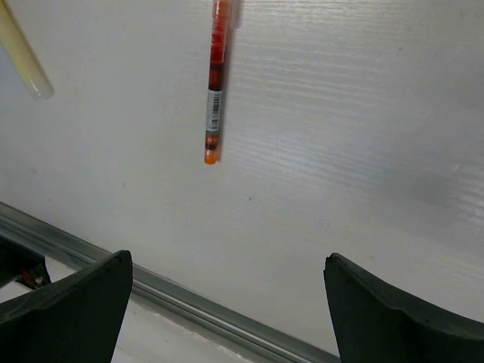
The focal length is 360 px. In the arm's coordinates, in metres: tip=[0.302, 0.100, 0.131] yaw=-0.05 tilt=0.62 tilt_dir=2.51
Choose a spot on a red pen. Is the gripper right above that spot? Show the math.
Red pen: pixel (216, 103)
Going straight down, the gripper lands at: (323, 164)
Error right in the image ≈ -0.079 m
Error up in the image ≈ 0.032 m
Image right, in the arm's axes = (cos(yaw), sin(yaw)) = (cos(-0.05), sin(-0.05)) = (0.999, -0.050)
Image up, in the arm's axes = (-sin(yaw), cos(yaw)) = (0.050, 0.999)
Move = error right × image right + error up × image up = -0.079 × (0.999, -0.050) + 0.032 × (0.050, 0.999) = (-0.077, 0.036) m
New position = tip + move = (0.302, 0.100) + (-0.077, 0.036) = (0.225, 0.136) m
Distance to move = √((-0.077)² + 0.036²) = 0.085 m
Lined up (within 0.02 m)? 0.085 ≥ 0.02, so no
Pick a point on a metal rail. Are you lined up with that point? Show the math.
Metal rail: pixel (288, 356)
Going straight down, the gripper lands at: (323, 164)
Error right in the image ≈ -0.014 m
Error up in the image ≈ -0.215 m
Image right, in the arm's axes = (cos(yaw), sin(yaw)) = (cos(-0.05), sin(-0.05)) = (0.999, -0.050)
Image up, in the arm's axes = (-sin(yaw), cos(yaw)) = (0.050, 0.999)
Move = error right × image right + error up × image up = -0.014 × (0.999, -0.050) + (-0.215) × (0.050, 0.999) = (-0.025, -0.214) m
New position = tip + move = (0.302, 0.100) + (-0.025, -0.214) = (0.277, -0.114) m
Distance to move = √((-0.025)² + (-0.214)²) = 0.215 m
Lined up (within 0.02 m)? 0.215 ≥ 0.02, so no
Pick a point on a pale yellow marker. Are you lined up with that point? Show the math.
Pale yellow marker: pixel (19, 50)
Going straight down, the gripper lands at: (323, 164)
Error right in the image ≈ -0.294 m
Error up in the image ≈ 0.056 m
Image right, in the arm's axes = (cos(yaw), sin(yaw)) = (cos(-0.05), sin(-0.05)) = (0.999, -0.050)
Image up, in the arm's axes = (-sin(yaw), cos(yaw)) = (0.050, 0.999)
Move = error right × image right + error up × image up = -0.294 × (0.999, -0.050) + 0.056 × (0.050, 0.999) = (-0.291, 0.071) m
New position = tip + move = (0.302, 0.100) + (-0.291, 0.071) = (0.011, 0.171) m
Distance to move = √((-0.291)² + 0.071²) = 0.300 m
Lined up (within 0.02 m)? 0.300 ≥ 0.02, so no
